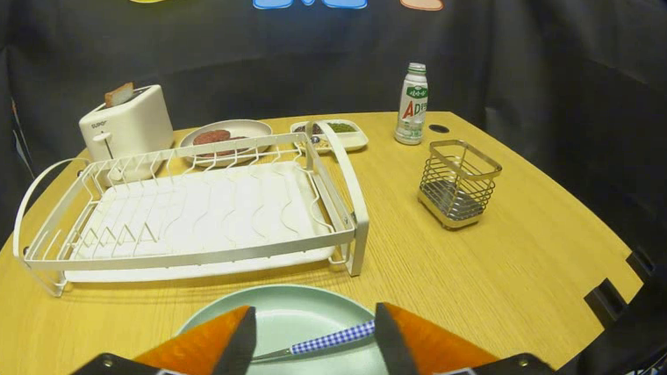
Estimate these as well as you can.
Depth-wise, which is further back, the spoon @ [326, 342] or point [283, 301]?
point [283, 301]
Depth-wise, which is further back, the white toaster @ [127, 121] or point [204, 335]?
white toaster @ [127, 121]
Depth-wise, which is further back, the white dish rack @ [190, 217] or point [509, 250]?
white dish rack @ [190, 217]
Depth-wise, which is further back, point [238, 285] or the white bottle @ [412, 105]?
white bottle @ [412, 105]
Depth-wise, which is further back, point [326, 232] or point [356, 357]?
point [326, 232]
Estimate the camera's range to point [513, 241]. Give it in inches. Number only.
12.6
